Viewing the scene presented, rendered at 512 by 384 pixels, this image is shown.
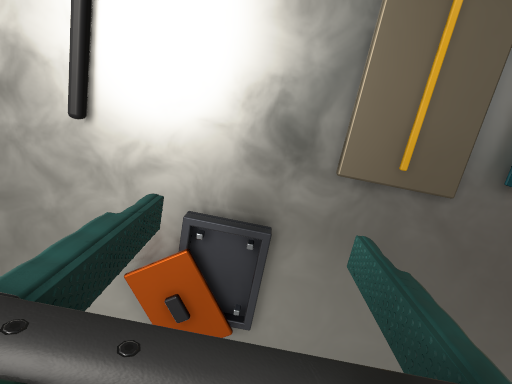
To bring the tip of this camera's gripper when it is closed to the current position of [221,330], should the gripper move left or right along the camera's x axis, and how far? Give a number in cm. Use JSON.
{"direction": "left", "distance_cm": 4.2}

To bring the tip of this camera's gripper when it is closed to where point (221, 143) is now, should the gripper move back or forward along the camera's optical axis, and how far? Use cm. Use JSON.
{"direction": "forward", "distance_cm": 13.2}

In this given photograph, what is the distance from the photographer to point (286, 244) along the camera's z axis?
14.39 inches

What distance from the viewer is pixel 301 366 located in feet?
0.23

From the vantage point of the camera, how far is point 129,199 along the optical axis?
1.181ft

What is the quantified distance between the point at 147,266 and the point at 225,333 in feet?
0.40

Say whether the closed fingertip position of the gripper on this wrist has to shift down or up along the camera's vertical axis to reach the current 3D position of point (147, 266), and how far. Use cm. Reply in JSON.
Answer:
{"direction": "down", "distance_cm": 5.8}

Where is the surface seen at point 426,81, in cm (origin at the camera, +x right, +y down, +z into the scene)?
(16.7, -10.9, 30.3)

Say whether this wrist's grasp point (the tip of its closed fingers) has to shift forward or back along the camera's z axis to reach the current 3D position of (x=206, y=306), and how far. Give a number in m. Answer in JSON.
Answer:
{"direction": "forward", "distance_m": 0.151}

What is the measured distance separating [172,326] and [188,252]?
9.9 cm

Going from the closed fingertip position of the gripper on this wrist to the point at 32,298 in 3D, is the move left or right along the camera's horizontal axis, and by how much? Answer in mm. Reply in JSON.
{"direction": "left", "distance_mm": 65}

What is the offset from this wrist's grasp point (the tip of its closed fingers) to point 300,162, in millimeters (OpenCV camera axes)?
(48, -59, 133)

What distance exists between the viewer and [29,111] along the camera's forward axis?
1.112 feet

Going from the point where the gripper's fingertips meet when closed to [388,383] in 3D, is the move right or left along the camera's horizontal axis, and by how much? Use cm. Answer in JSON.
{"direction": "right", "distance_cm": 2.9}

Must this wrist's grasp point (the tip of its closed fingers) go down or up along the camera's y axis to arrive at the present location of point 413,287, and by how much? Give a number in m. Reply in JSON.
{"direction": "down", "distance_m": 0.018}

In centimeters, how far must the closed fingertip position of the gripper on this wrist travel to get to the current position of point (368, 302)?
7.9

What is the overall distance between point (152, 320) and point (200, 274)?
0.283 feet

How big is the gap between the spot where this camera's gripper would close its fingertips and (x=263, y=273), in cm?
18.5

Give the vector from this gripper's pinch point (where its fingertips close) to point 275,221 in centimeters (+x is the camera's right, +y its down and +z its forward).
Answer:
(2.2, 0.8, 15.2)

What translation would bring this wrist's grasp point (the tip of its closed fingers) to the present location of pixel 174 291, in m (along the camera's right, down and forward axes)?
(-0.095, 0.088, 0.148)
